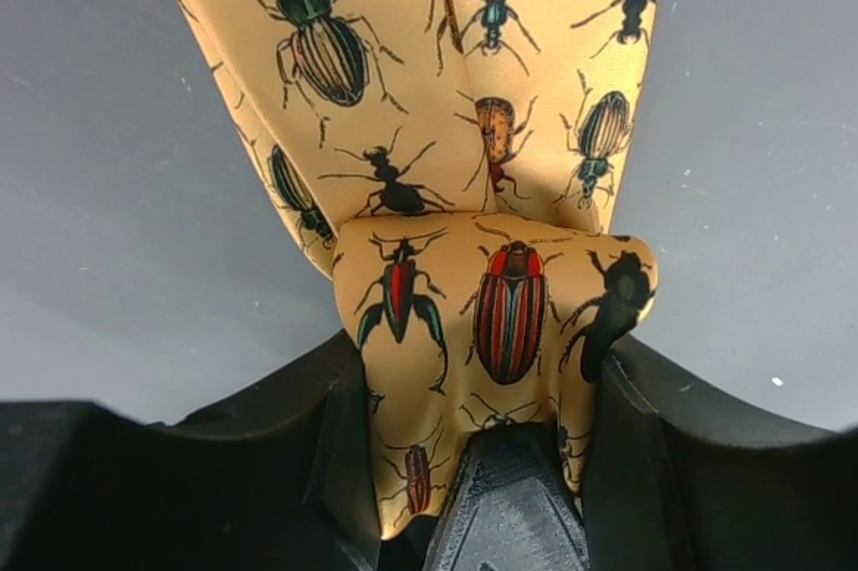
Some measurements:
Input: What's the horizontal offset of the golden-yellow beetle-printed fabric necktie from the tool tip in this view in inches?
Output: 0.4 inches left
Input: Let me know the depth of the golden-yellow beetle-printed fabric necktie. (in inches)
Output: 3.5 inches
